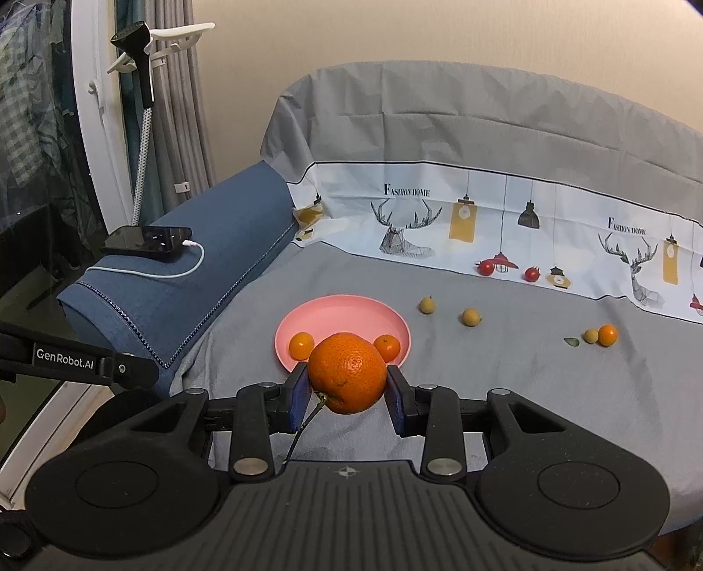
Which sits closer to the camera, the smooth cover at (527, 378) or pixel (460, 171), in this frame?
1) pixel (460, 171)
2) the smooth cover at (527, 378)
2
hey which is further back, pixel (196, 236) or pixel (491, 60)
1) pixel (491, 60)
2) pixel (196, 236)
1
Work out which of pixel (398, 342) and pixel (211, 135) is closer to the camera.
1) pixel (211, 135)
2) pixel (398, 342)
2
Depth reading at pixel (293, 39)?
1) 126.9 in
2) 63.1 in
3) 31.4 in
3
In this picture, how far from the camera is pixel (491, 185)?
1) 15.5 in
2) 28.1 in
2
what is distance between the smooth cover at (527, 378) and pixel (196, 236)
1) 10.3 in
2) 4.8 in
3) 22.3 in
3
